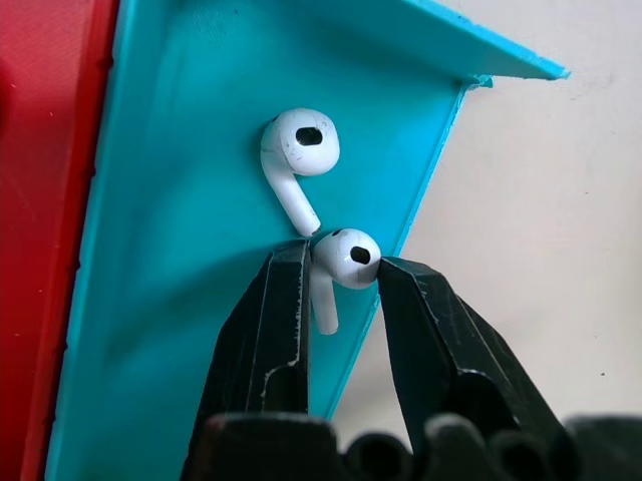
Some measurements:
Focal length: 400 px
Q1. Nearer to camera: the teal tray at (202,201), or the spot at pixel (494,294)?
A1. the teal tray at (202,201)

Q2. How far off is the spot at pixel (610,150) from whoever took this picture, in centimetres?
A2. 12.3 cm

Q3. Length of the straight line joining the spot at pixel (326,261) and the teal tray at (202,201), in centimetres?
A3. 3.3 cm

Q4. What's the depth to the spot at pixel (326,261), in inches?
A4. 3.8 in

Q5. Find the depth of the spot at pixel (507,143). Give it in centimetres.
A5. 11.2 cm

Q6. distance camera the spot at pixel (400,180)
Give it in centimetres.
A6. 10.8 cm

